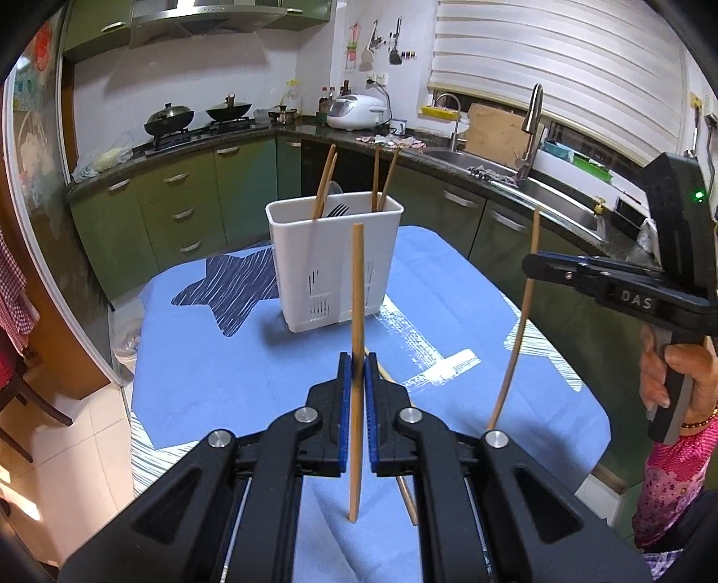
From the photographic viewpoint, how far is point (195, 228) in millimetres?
1407

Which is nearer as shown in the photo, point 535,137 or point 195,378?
point 195,378

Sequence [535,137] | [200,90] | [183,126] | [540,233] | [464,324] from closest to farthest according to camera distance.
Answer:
[464,324], [540,233], [535,137], [183,126], [200,90]

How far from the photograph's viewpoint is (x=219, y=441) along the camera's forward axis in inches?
2.50

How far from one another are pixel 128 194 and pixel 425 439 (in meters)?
1.594

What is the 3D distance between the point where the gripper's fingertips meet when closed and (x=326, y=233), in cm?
17.1

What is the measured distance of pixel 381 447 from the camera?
7.0 centimetres

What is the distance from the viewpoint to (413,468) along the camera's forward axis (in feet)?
0.217

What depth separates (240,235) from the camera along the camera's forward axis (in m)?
1.675

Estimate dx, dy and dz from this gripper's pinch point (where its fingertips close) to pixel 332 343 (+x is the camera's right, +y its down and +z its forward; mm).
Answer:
(-29, 28, 215)

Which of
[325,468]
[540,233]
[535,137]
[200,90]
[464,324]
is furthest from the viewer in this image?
[200,90]

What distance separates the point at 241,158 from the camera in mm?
1361

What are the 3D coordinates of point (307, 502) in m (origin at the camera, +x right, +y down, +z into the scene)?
(-0.044, 0.190, 0.196)

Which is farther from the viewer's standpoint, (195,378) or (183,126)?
(183,126)

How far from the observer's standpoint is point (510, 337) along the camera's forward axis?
371 mm

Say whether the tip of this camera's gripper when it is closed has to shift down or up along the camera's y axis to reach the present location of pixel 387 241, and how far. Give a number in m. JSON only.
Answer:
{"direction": "up", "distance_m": 0.094}

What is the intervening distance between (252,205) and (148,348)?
4.939ft

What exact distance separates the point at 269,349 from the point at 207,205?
4.663 ft

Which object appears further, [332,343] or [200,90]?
[200,90]

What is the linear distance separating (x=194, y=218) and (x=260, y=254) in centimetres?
122.2

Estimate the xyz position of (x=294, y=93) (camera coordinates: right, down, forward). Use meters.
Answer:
(-0.489, -1.597, 1.737)

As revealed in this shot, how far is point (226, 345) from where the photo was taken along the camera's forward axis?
1.071 ft

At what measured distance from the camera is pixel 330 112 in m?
1.291

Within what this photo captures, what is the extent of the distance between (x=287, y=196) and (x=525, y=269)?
5.373 ft

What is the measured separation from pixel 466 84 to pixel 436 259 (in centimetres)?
127.6

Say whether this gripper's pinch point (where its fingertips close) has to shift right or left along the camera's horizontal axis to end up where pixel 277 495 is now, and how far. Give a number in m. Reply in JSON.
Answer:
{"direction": "left", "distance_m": 0.017}

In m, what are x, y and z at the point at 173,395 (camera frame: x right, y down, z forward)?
(-0.216, 0.120, 0.259)
